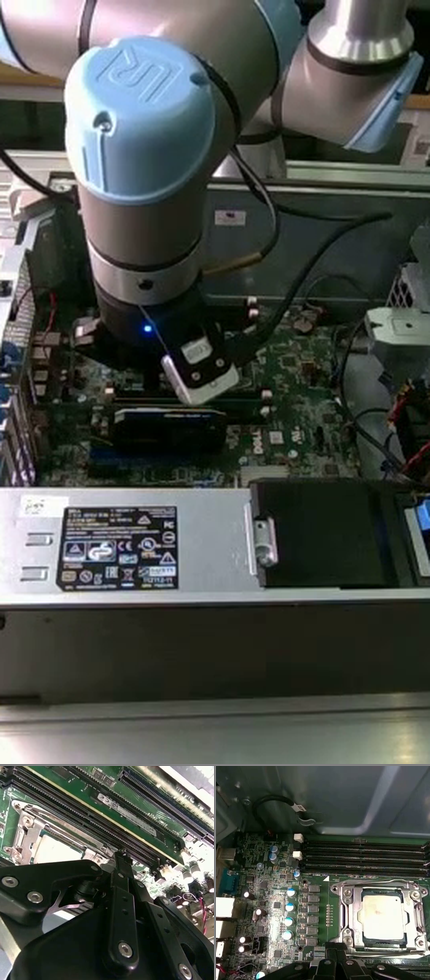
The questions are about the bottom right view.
- the green motherboard @ (275,888) ↔ the spot at pixel (292,775) distance: 10.7 cm
- camera-to-green motherboard @ (275,888) distance: 18.5 cm
- the spot at pixel (299,790) z distance from camera: 14.8 cm
- dist the spot at pixel (299,790) to the spot at pixel (377,924): 14.0 cm
- depth to the spot at pixel (377,924): 16.9 cm
- viewer distance to the spot at pixel (359,904): 17.4 cm
